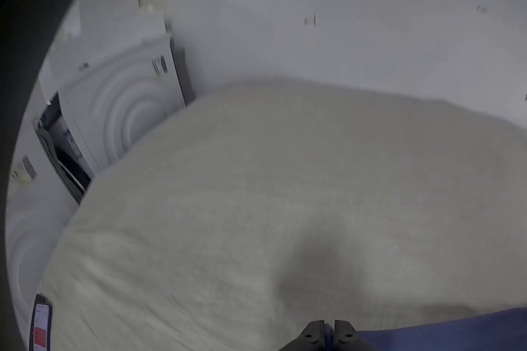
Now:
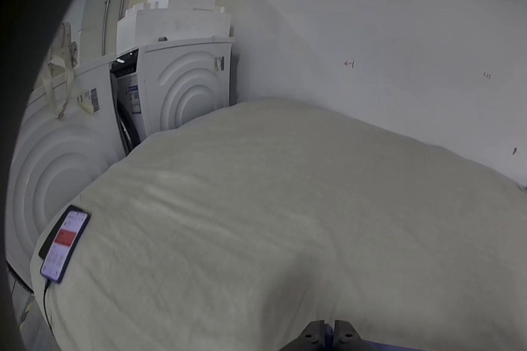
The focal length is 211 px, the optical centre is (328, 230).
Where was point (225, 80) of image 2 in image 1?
[172, 80]
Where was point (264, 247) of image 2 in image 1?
[202, 342]
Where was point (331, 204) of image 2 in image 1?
[294, 237]
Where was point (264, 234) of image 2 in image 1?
[199, 319]
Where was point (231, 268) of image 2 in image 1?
out of view
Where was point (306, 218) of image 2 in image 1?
[256, 276]
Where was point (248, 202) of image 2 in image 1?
[177, 261]
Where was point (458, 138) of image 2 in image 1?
[460, 87]
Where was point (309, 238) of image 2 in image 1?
[263, 315]
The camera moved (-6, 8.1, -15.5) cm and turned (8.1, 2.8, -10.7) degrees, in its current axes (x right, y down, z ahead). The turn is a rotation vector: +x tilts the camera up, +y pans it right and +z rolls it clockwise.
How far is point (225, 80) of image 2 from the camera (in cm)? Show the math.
In image 1: (172, 80)
Lens distortion: too large to triangulate
Depth ≈ 80.1 cm
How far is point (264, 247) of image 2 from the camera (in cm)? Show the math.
In image 1: (202, 342)
Lens distortion: too large to triangulate
Depth ≈ 29.9 cm
